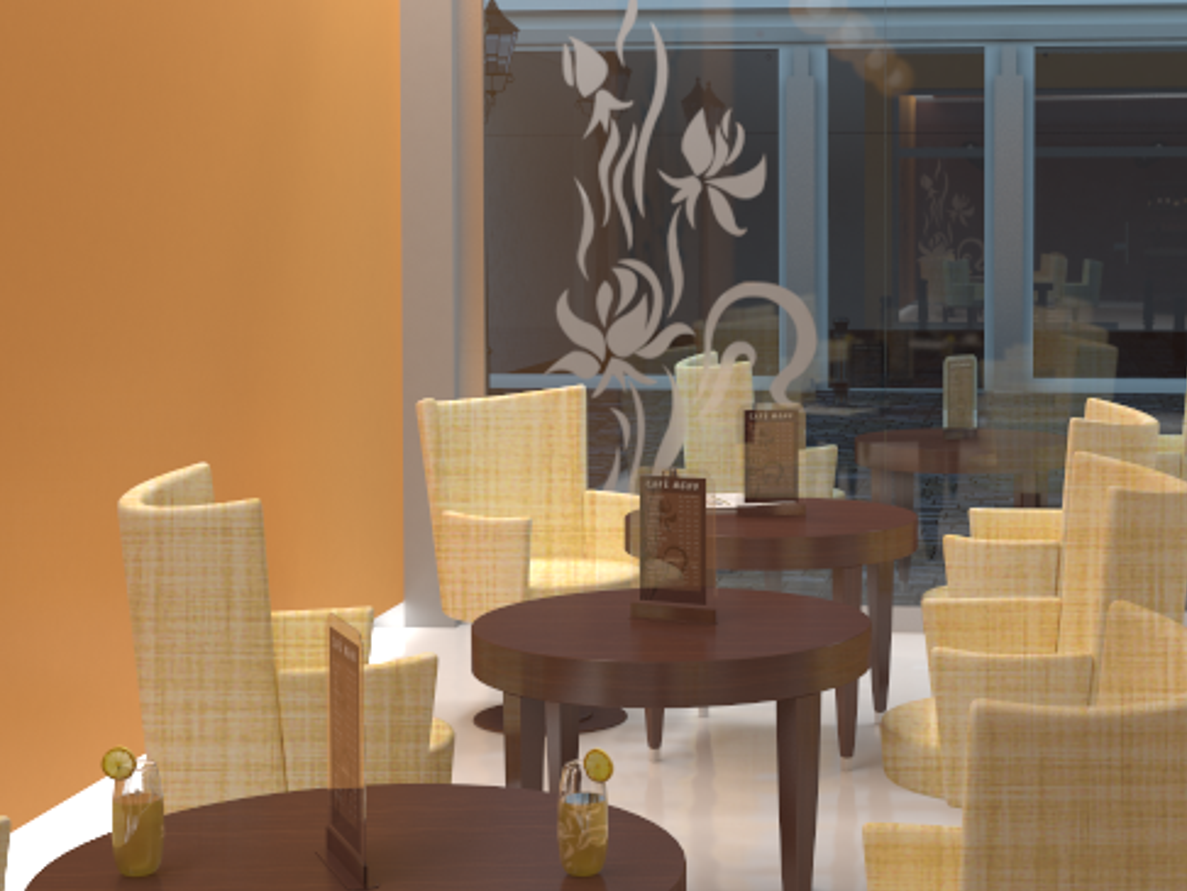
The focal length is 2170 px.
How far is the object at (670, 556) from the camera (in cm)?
474.3
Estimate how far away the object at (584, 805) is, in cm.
290.0
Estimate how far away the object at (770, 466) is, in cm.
643.5
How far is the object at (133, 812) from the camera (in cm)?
289.7
